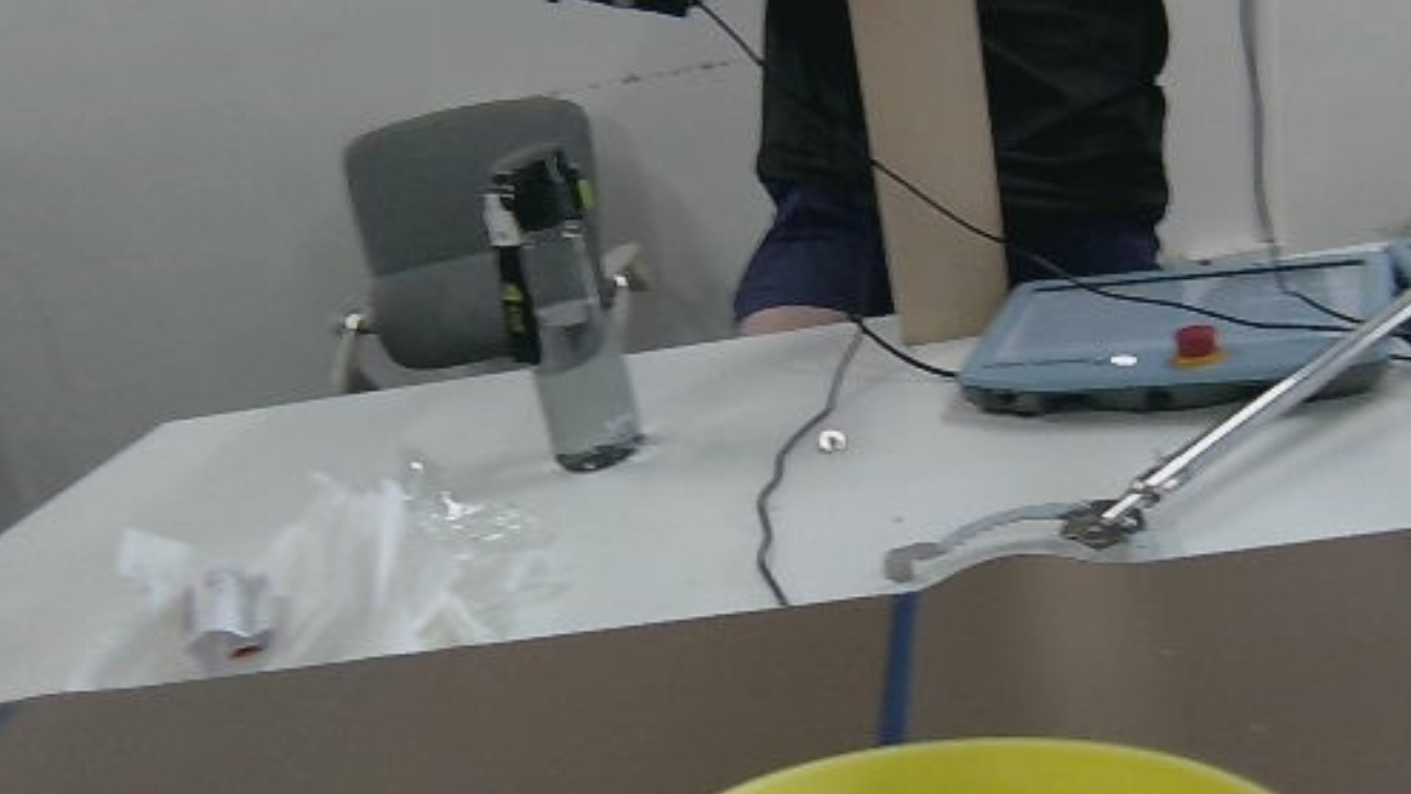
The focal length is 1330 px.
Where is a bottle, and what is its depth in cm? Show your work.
Location: (552, 281)
Endpoints: (529, 155), (592, 468)
Size in the image = √((592 − 529)² + (468 − 155)²) = 319 px
Physical size ≈ 20.4 cm
Distance = focal length × physical size ÷ size in the image = 1330 × 20.4 ÷ 319 = 85.1 cm
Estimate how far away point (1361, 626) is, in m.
0.49
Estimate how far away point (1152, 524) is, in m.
0.68
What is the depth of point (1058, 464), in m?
0.78
